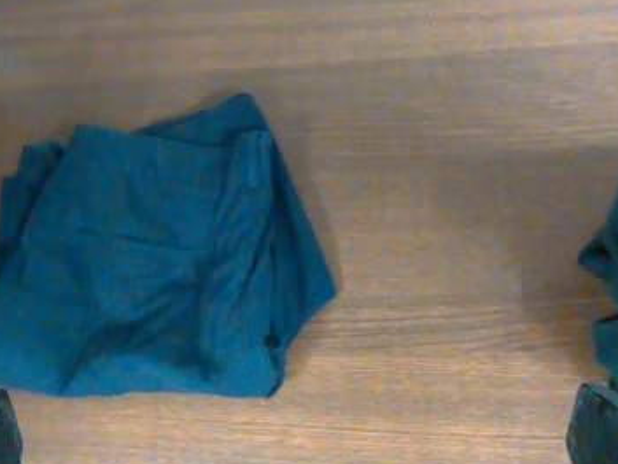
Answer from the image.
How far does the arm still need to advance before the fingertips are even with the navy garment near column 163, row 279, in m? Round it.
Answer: 0.34
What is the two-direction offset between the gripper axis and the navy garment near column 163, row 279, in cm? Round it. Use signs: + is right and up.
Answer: (-11, -19)
